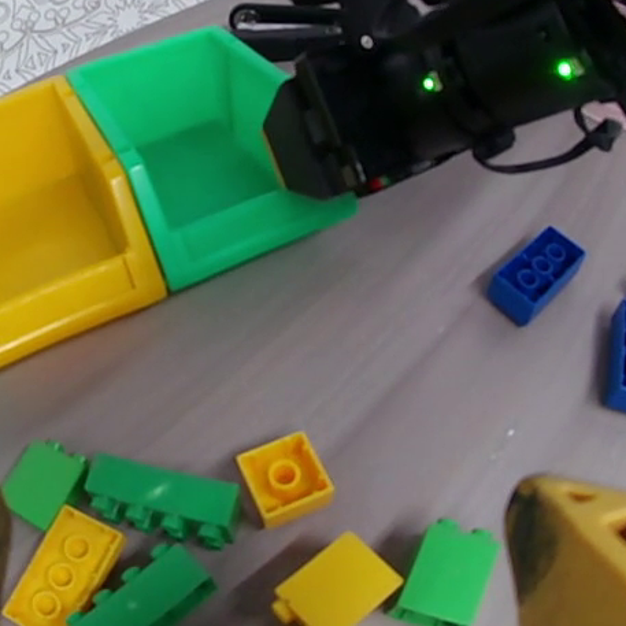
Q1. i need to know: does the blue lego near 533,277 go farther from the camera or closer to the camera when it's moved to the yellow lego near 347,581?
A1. closer

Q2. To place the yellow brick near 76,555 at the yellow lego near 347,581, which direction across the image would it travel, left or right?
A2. right

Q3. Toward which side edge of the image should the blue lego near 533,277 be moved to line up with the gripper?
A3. left

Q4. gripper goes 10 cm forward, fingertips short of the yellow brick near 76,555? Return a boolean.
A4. False

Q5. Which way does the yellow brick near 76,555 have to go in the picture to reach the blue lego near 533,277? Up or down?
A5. up

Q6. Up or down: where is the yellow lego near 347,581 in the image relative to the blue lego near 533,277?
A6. down

